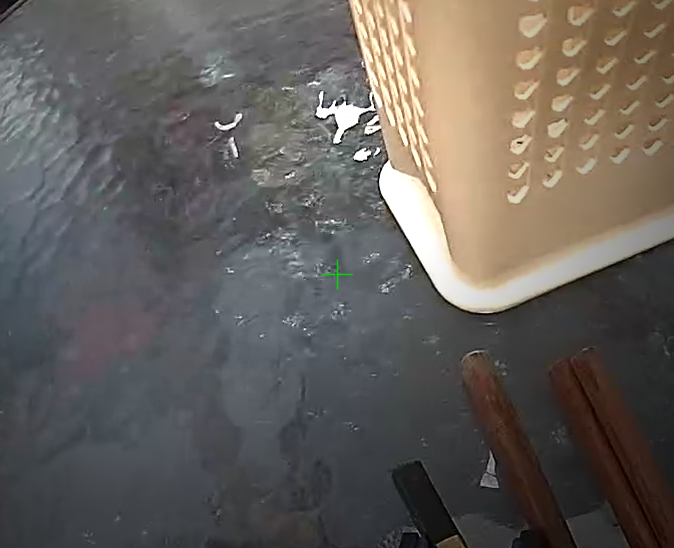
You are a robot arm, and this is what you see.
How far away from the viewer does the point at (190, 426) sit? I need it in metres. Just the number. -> 0.157
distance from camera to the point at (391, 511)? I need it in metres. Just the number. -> 0.131
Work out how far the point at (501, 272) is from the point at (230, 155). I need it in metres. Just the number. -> 0.113
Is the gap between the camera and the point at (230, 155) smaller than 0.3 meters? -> Yep
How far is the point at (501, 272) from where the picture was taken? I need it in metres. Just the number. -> 0.148
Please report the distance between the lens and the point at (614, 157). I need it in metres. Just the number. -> 0.126
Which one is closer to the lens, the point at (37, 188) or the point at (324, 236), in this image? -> point at (324, 236)
